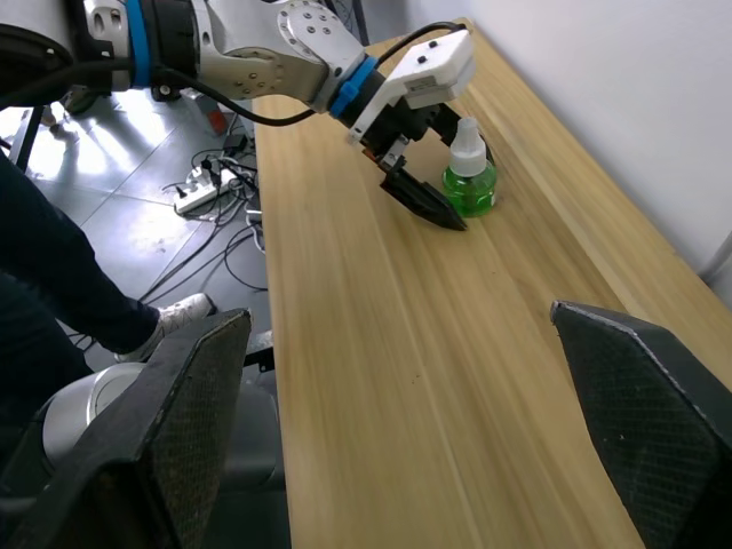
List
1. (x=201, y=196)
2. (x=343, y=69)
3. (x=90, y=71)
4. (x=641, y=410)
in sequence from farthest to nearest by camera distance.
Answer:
(x=201, y=196)
(x=343, y=69)
(x=90, y=71)
(x=641, y=410)

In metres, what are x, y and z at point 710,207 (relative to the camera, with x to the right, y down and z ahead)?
(0.221, -0.044, 0.280)

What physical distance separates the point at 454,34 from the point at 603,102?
16.1 centimetres

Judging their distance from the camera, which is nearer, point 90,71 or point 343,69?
point 90,71

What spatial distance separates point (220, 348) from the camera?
0.083m

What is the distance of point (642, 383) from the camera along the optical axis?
2.80 inches

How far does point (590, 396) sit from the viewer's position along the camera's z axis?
8.8 centimetres

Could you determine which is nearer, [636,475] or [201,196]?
[636,475]

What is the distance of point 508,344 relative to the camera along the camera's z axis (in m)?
0.284

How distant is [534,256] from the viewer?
1.045ft

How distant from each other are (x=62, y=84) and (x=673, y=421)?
0.313m

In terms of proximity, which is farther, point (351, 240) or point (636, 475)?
point (351, 240)

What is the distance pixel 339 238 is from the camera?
37.2cm

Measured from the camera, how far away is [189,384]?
0.069 m

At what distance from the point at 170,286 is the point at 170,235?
0.217 metres

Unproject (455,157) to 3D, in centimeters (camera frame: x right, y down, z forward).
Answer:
(6.9, -9.2, 34.5)

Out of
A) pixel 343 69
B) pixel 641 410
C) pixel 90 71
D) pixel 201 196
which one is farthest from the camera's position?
pixel 201 196

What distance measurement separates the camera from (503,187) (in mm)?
366

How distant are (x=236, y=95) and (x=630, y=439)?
1.033 ft

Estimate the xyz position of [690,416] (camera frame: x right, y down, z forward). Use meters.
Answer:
(0.046, 0.020, 0.062)

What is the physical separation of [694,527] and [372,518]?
0.209 metres

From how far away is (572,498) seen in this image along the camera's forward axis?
227 mm

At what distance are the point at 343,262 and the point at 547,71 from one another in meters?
0.282
